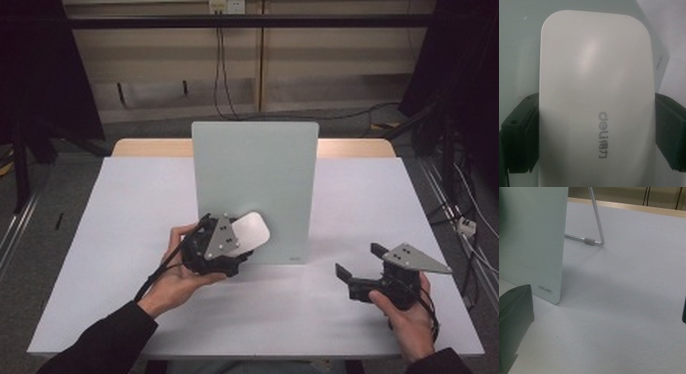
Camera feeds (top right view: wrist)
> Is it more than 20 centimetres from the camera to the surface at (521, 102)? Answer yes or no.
No.
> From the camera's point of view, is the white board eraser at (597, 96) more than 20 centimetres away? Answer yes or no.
No.
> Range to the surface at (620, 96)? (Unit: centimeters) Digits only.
8.4
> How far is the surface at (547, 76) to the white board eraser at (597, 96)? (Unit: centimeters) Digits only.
2.6
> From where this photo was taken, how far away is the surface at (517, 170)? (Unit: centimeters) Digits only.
6.5
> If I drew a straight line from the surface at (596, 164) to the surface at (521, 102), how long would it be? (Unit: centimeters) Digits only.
5.2
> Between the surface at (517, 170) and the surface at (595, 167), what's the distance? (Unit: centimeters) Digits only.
3.5
